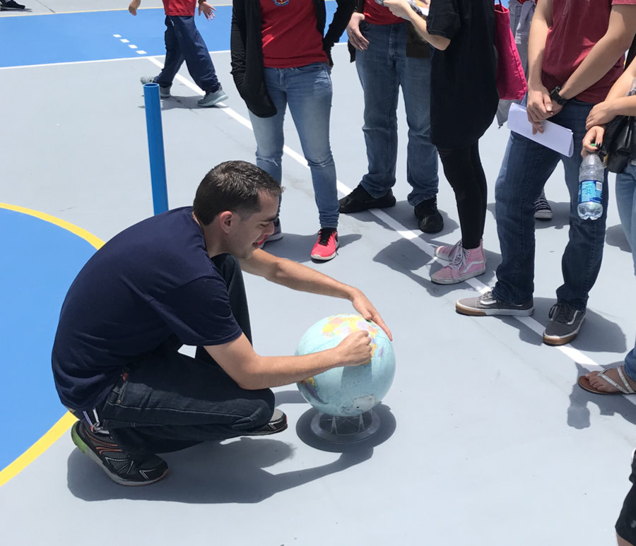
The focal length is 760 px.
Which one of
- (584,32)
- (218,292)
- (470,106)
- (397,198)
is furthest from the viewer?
(397,198)

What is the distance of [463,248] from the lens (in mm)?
5352

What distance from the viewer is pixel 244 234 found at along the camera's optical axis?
3461mm

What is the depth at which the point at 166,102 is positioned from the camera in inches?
376

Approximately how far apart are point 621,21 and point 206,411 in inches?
108

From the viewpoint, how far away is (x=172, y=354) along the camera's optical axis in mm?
3609

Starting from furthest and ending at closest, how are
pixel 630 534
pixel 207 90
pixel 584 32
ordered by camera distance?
pixel 207 90, pixel 584 32, pixel 630 534

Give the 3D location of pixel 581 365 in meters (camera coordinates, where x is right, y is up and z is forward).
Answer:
(1.52, -0.53, 4.39)

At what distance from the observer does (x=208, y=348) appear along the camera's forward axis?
3.30 metres

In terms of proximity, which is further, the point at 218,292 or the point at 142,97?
the point at 142,97

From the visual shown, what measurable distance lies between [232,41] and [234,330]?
2972mm

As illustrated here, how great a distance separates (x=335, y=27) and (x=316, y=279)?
7.94 ft

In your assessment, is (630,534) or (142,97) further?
(142,97)

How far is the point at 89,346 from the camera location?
339cm

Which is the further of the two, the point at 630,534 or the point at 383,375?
the point at 383,375

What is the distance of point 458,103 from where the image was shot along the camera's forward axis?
4.78 metres

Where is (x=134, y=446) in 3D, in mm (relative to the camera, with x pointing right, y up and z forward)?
(-857, -813, 3553)

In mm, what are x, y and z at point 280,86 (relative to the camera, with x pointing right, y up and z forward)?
(-271, 1338, 5453)

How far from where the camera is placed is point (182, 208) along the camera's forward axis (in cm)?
361

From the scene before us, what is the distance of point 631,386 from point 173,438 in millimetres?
2409

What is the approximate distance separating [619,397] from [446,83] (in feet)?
7.03

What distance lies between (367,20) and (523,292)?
2.44m

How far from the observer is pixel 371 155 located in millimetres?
6242
